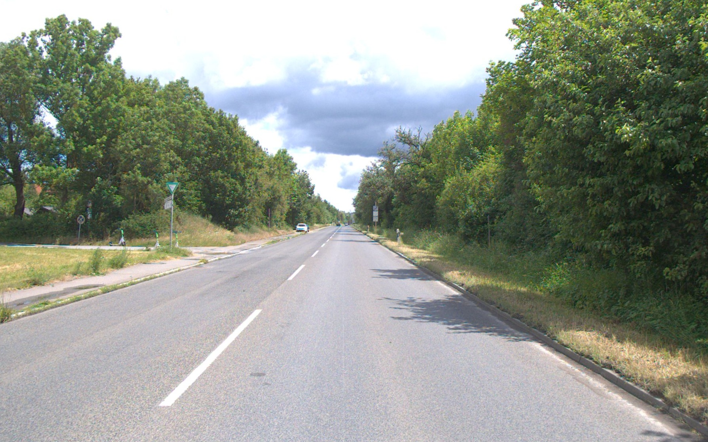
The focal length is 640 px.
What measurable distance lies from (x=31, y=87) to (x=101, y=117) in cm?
483

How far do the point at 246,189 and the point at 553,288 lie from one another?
43.2 m

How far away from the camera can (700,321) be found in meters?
9.02

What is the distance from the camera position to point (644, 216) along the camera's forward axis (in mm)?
9612

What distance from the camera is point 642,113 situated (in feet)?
29.3

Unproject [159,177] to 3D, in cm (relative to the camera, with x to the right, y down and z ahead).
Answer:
(-1438, -304, 4764)

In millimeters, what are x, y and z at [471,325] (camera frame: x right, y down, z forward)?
(1814, 1530, 9873)

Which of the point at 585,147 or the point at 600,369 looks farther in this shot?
the point at 585,147

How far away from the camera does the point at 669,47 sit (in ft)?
33.2

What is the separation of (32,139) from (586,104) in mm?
46482

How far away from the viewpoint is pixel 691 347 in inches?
296

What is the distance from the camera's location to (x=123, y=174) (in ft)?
147

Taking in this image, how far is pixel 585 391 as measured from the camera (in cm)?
600

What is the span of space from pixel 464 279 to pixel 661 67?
7.51 metres

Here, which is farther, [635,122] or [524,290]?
[524,290]

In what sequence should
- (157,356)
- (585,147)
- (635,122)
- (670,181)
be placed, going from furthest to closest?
(585,147), (670,181), (635,122), (157,356)

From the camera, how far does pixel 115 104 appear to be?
46891 millimetres

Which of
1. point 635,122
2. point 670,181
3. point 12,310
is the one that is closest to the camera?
point 635,122

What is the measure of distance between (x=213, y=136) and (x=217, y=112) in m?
3.10

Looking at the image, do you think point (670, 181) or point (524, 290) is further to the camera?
point (524, 290)

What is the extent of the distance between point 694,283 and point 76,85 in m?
45.0

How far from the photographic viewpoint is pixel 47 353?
26.0 ft

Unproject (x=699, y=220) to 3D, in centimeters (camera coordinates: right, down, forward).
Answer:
(523, -1, 965)
